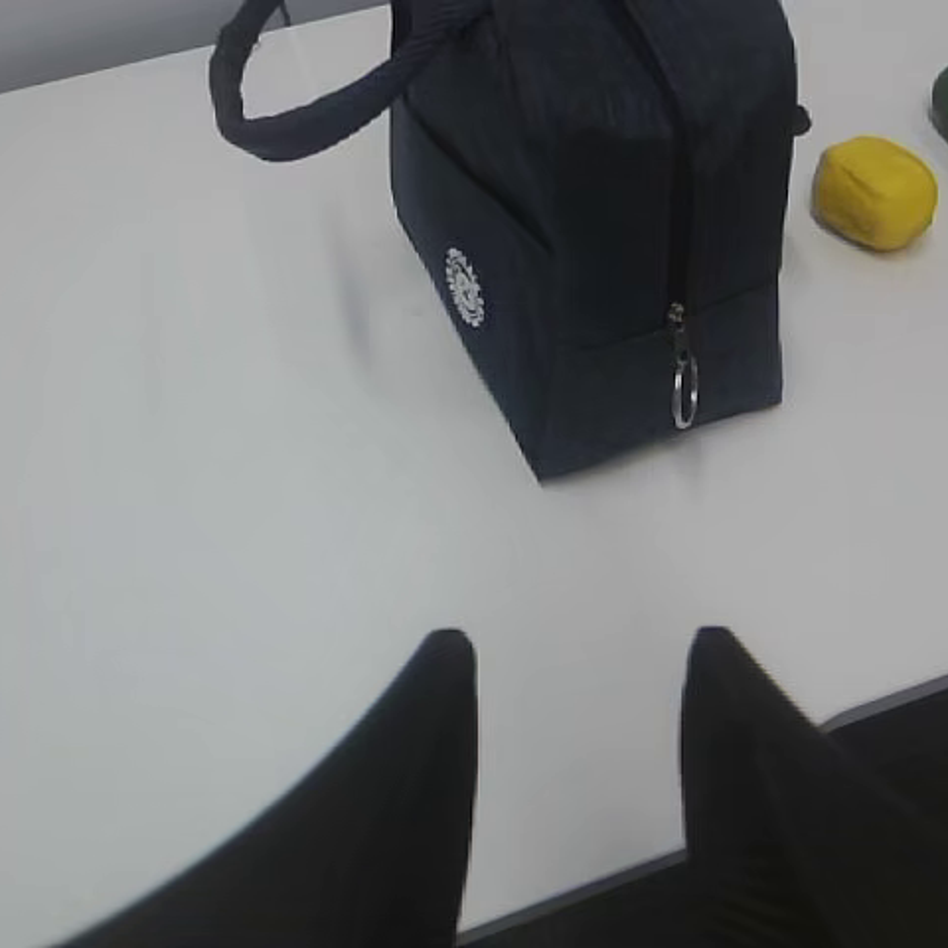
The left/right displacement of the bag at pixel x=599, y=220 relative to the tool tip is 1.0 centimetres right.
The forward distance from the fingertips along the approach axis to the bag at pixel x=599, y=220 is 25.8 centimetres.
To line up on the bag at pixel x=599, y=220, the camera view shows the gripper should go up.
